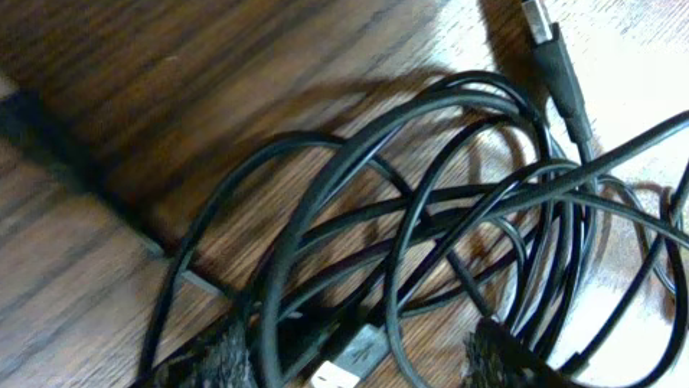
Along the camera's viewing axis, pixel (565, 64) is 0.13 meters out.
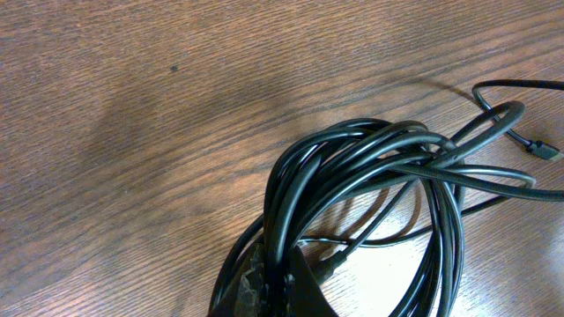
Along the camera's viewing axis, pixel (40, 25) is 0.13 meters out.
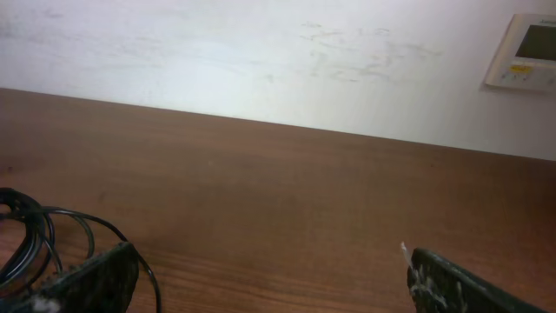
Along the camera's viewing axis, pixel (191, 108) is 0.64 meters out.
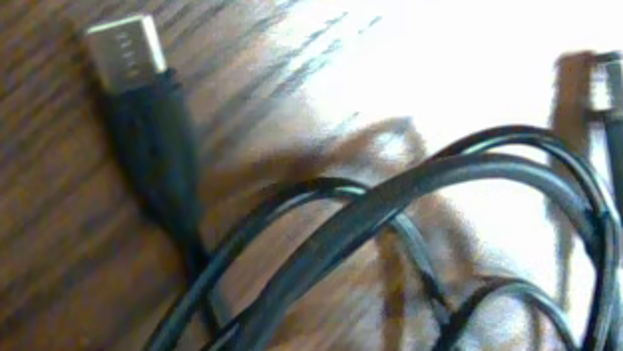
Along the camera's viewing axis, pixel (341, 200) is 0.11 meters out.
